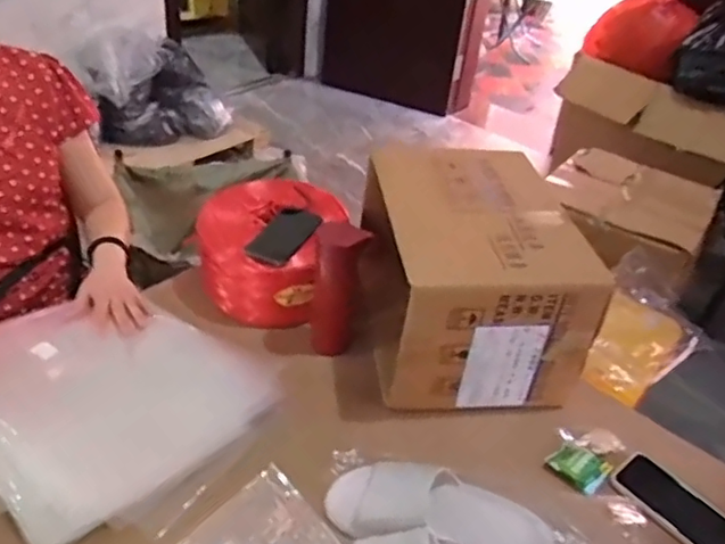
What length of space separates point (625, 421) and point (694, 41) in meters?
1.51

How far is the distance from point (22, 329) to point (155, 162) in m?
1.47

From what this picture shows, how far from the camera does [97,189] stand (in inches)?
48.65

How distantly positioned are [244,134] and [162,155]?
0.30 metres

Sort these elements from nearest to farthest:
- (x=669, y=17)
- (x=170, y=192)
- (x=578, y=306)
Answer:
(x=578, y=306) < (x=170, y=192) < (x=669, y=17)

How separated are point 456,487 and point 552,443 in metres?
0.23

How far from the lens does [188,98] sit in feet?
7.89

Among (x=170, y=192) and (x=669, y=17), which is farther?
(x=669, y=17)

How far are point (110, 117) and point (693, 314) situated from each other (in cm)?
198.9

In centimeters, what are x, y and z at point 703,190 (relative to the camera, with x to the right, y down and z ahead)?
(98.9, -23.6, 196.2)

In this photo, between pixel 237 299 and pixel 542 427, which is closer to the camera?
pixel 542 427

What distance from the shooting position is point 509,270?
0.89m

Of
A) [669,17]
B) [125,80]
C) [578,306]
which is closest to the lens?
[578,306]

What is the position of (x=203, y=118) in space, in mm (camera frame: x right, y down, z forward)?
(-566, -544, 2409)

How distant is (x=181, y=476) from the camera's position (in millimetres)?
822

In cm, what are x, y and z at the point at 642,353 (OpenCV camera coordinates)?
(46.8, 13.6, 113.1)

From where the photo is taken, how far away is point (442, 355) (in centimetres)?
91.5

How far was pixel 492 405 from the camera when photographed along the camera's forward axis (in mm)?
973

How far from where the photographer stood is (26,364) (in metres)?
0.94

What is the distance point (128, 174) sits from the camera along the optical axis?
1424 millimetres

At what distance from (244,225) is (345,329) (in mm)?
249

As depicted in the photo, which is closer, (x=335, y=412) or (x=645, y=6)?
(x=335, y=412)

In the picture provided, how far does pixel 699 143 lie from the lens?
2.04m
